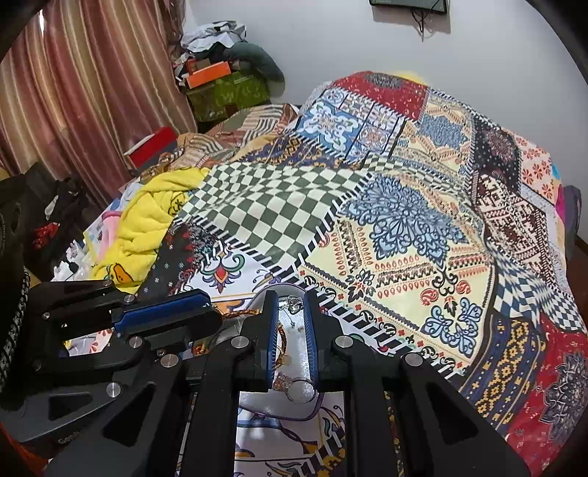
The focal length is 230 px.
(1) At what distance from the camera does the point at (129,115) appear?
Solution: about 1.178 meters
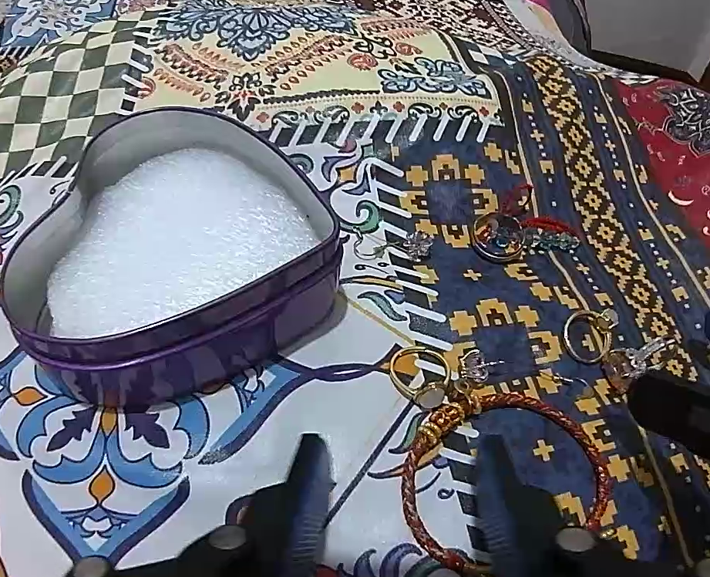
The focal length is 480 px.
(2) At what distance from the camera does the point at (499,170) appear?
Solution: about 0.197 meters
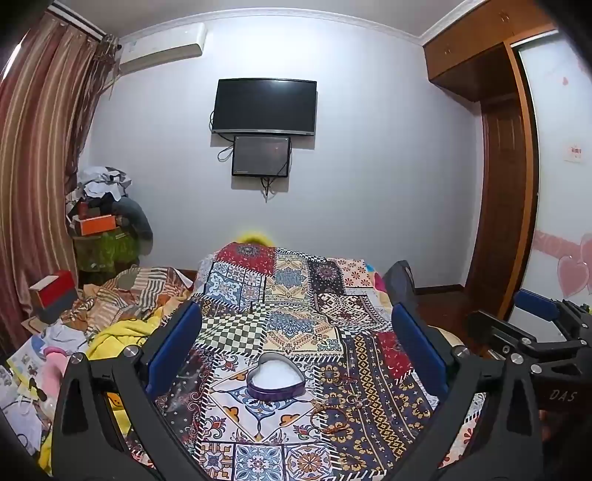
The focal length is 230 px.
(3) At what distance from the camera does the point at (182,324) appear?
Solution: about 0.089 meters
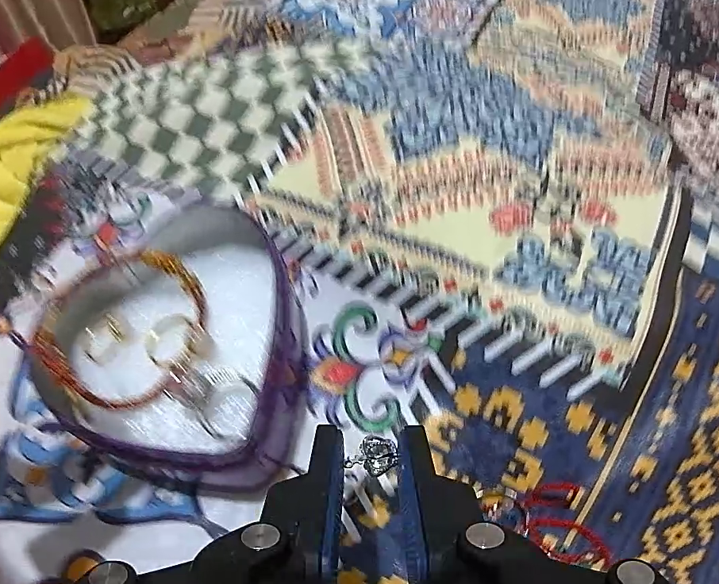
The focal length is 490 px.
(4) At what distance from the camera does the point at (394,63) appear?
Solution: about 0.253 meters
